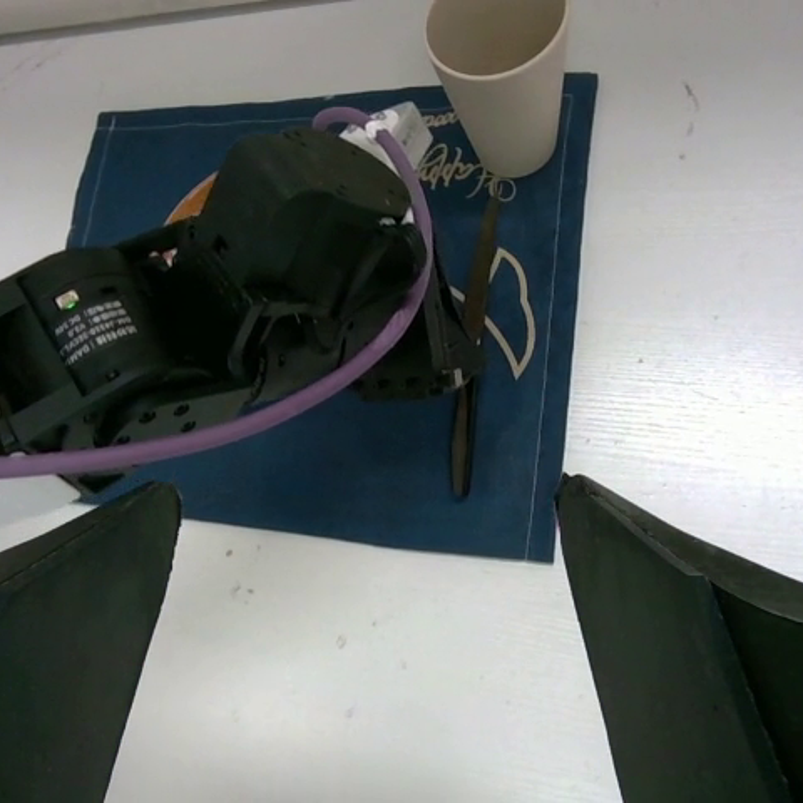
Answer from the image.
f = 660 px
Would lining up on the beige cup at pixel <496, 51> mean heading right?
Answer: yes
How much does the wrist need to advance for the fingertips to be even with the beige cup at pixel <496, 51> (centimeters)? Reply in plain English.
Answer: The forward offset of the beige cup at pixel <496, 51> from the gripper's fingertips along the approach axis is 38.4 centimeters.
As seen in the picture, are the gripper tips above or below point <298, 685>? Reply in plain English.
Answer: The gripper tips appear above point <298, 685> in the picture.
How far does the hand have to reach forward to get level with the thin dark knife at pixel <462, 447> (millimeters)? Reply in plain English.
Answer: The gripper's remaining advance to be level with the thin dark knife at pixel <462, 447> is 188 millimeters.
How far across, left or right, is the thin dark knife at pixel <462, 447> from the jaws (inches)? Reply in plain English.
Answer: Centering the tool tip on the thin dark knife at pixel <462, 447> calls for a sideways translation of 2.2 inches to the right.
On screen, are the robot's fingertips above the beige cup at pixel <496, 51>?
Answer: No.
